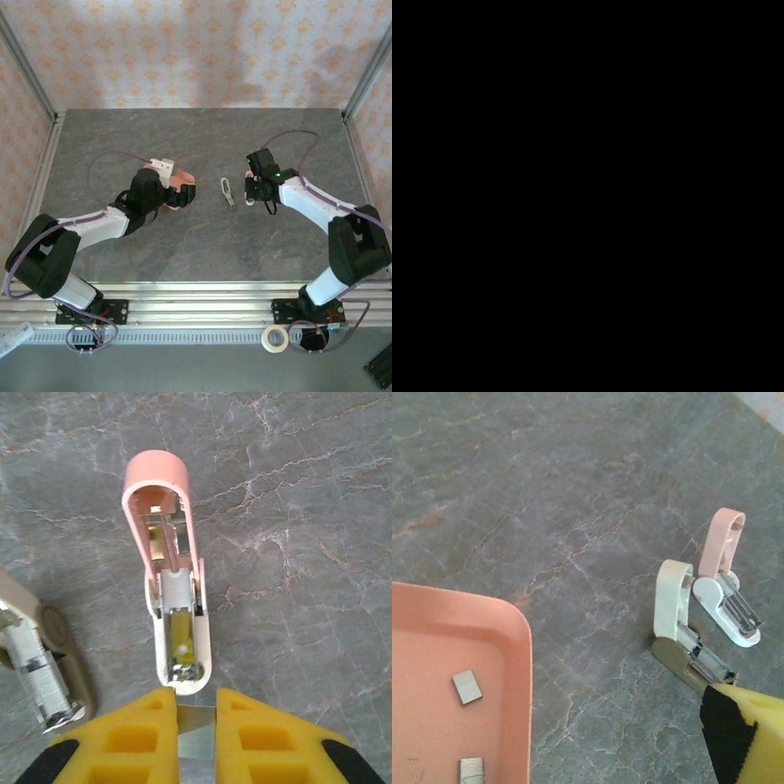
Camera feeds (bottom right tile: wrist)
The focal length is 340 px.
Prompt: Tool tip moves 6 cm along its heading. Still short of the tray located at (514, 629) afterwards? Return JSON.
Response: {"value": true}

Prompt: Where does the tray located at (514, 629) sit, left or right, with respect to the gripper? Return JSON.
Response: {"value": "left"}

